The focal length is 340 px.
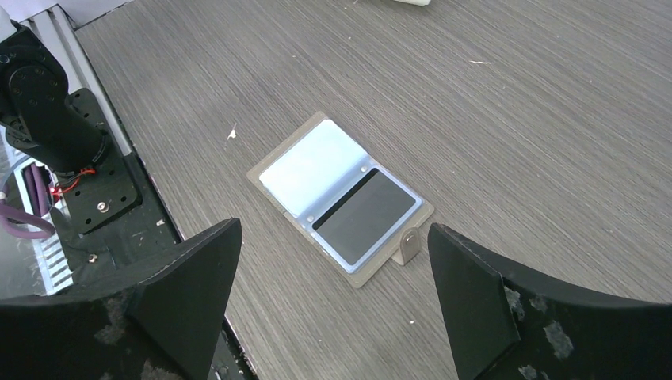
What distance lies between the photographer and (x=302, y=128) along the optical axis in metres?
0.36

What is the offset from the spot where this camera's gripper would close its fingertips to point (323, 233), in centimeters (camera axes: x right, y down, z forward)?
(-1.0, 2.2, 16.5)

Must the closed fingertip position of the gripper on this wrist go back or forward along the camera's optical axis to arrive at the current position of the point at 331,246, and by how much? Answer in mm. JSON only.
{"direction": "forward", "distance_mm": 159}

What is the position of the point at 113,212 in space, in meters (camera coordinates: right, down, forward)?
(-0.230, 0.022, 0.349)

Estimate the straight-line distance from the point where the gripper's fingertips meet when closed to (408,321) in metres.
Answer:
0.17

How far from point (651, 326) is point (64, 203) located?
0.47 metres

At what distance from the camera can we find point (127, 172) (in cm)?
36.9

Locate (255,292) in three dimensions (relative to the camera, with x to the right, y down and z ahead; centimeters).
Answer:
(-7.4, 9.1, 30.8)

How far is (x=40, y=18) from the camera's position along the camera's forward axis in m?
0.52

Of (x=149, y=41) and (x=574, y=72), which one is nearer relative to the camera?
(x=574, y=72)

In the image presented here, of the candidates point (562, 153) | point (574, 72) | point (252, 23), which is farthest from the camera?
point (252, 23)

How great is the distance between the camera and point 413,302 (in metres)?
0.29

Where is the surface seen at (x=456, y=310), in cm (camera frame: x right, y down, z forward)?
(4.0, 4.0, 11.5)

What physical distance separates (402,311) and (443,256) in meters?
0.18

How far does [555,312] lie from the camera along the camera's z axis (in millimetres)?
63

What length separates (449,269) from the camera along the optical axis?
0.12 meters

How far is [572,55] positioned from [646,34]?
8.5cm

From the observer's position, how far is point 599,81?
1.178ft

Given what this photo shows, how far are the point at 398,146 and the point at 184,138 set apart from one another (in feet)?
0.79

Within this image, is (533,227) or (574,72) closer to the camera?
(533,227)

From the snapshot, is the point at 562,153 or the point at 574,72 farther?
the point at 574,72

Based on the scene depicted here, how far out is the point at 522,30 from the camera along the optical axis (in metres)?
0.40

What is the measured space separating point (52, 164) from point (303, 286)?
11.37 inches

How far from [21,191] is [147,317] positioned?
1.449 feet

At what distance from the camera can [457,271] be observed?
0.371ft

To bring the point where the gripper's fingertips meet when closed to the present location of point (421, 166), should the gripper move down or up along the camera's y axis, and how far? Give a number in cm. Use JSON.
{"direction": "up", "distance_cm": 4.1}

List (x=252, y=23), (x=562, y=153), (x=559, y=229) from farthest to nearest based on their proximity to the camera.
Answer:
(x=252, y=23)
(x=562, y=153)
(x=559, y=229)
